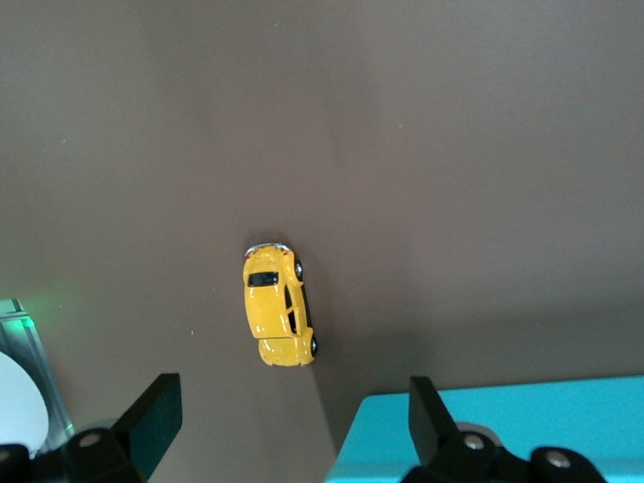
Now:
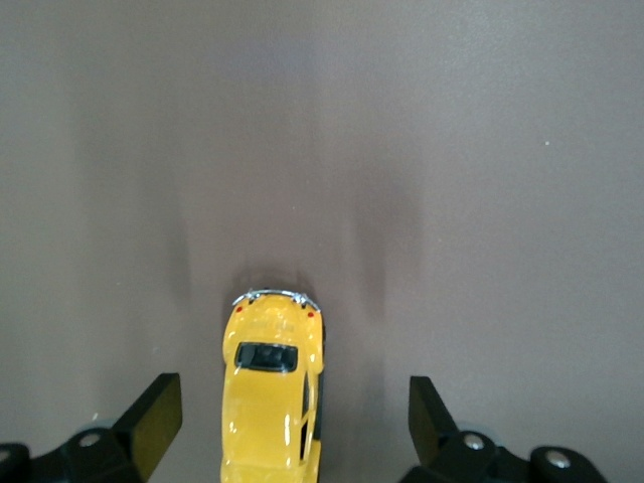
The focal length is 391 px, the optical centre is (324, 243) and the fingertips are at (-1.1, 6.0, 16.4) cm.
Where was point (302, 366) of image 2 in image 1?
[282, 281]
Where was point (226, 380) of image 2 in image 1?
[246, 295]
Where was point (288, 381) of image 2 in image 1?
[275, 290]
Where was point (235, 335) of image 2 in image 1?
[247, 271]
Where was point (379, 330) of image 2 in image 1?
[331, 258]
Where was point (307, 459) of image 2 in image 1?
[300, 334]
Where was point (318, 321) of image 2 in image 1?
[290, 256]
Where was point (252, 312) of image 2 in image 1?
[254, 257]
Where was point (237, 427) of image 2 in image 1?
[254, 316]
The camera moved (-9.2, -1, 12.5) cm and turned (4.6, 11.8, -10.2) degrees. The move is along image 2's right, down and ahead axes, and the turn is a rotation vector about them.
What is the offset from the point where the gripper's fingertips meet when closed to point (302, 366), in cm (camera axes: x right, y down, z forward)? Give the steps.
In image 1: (282, 281)
Lens distortion: small
With the camera's turn undone = (282, 281) rotated by (-4.6, -11.8, 10.2) degrees = (187, 300)
Parallax in x = 187 - 302 = -115 px
Pixels from centre = 187 - 324 = -137 px
Depth = (focal length × move right - pixels from centre × move ahead) / parallax = (391 × (-9.2) - (-137) × 12.5) / (-115) = (-3597.2 - (-1712.5)) / (-115) = -1884.7 / (-115) = 16.4 cm
Right of the camera = (x - centre x) × depth / focal length = (302 - 324) × 16.4 / 391 = -0.9 cm
Down from the camera = (y - centre y) × depth / focal length = (366 - 243) × 16.4 / 391 = 5.2 cm
Offset = (right, down, depth) - fingertips = (-0.9, 5.2, 16.4) - (-1.1, 6.0, 16.4) = (0.2, -0.8, 0.0) cm
Is that point where the fingertips would close? yes
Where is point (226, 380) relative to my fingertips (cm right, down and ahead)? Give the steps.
In image 1: (246, 295)
Lens distortion: small
With the camera's turn undone = (246, 295) rotated by (-4.6, -11.8, 10.2) degrees = (144, 309)
Parallax in x = 144 - 226 = -82 px
Pixels from centre = 144 - 324 = -180 px
Depth = (focal length × move right - pixels from centre × move ahead) / parallax = (391 × (-9.2) - (-180) × 12.5) / (-82) = (-3597.2 - (-2250)) / (-82) = -1347.2 / (-82) = 16.4 cm
Right of the camera = (x - centre x) × depth / focal length = (226 - 324) × 16.4 / 391 = -4.1 cm
Down from the camera = (y - centre y) × depth / focal length = (380 - 243) × 16.4 / 391 = 5.7 cm
Offset = (right, down, depth) - fingertips = (-4.1, 5.7, 16.4) - (-1.1, 6.0, 16.4) = (-3.0, -0.3, 0.0) cm
Is that point where the fingertips would close? maybe
